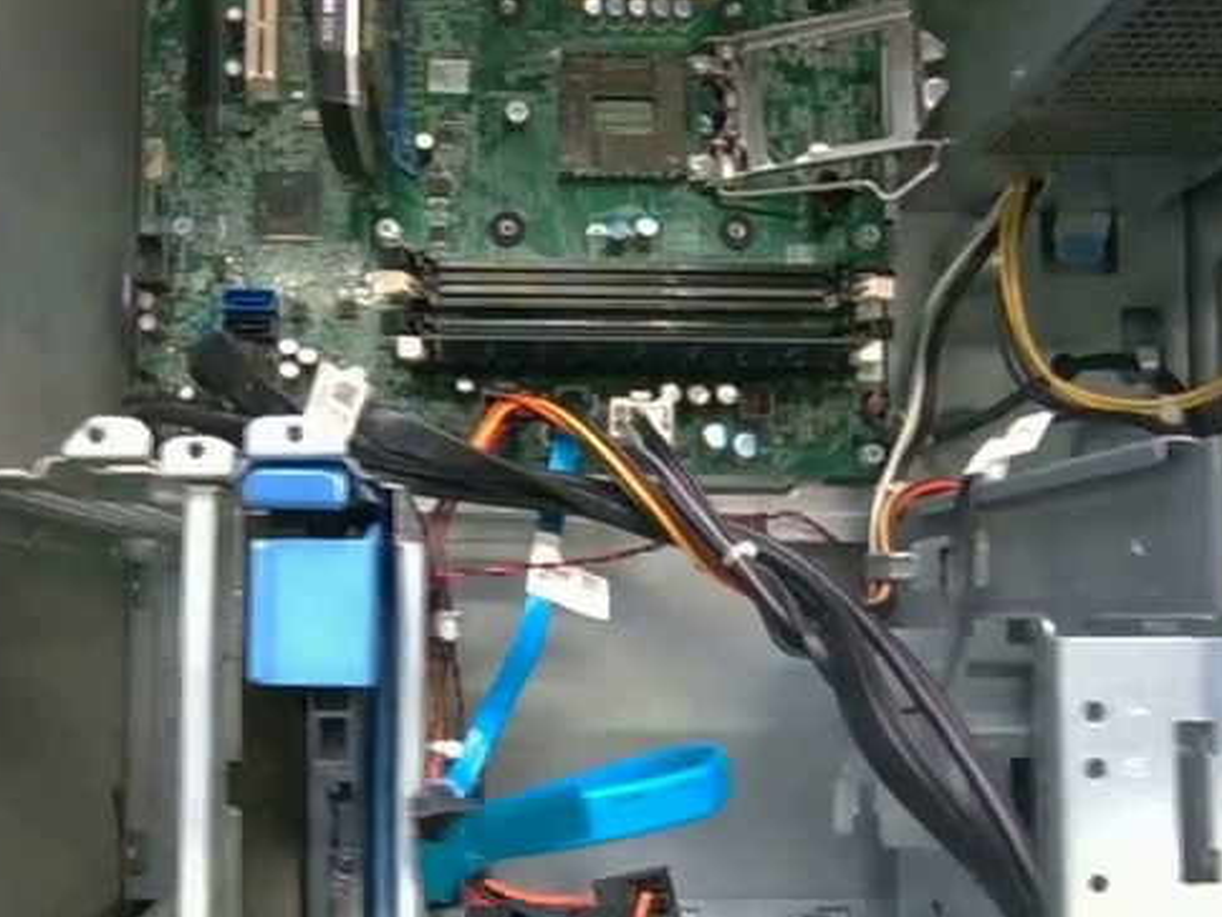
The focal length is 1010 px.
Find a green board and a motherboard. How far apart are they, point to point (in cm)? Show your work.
Green board: at (493, 39), depth ≈ 32.8 cm
Motherboard: at (465, 175), depth ≈ 32.6 cm
Gap in the image plane ≈ 4.7 cm
Depth gap = 32.8 - 32.6 = 0.2 cm
Distance = √(gap in the image plane² + depth gap²) = √(4.7² + 0.2²) = 4.7 cm
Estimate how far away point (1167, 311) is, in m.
0.336
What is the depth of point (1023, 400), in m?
0.329
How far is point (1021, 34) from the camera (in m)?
0.261
